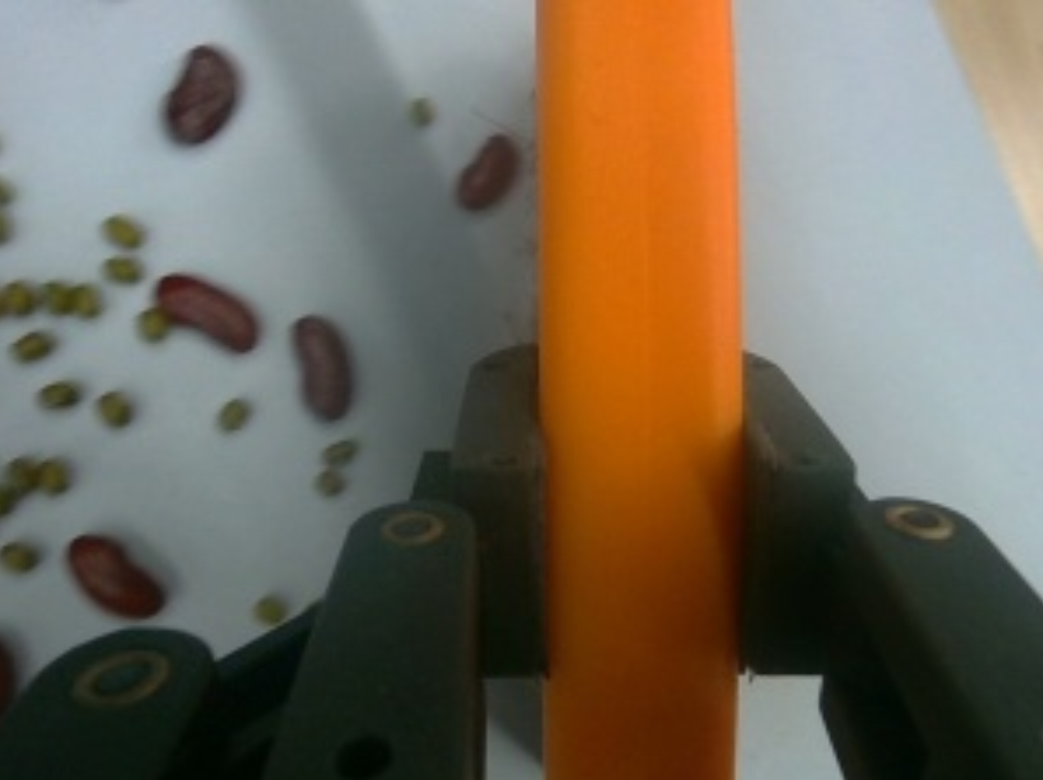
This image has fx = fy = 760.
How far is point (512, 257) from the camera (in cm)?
15.0
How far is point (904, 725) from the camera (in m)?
0.061
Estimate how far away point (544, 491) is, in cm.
7.0
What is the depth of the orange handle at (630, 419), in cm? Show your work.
Physical size ≈ 1.8 cm
Edge pixels: (544, 419), (740, 419)
Size in the image = 740 - 544 = 196 px
Distance = focal length * physical size / size in the image = 760 * 1.8 / 196 = 7.0 cm
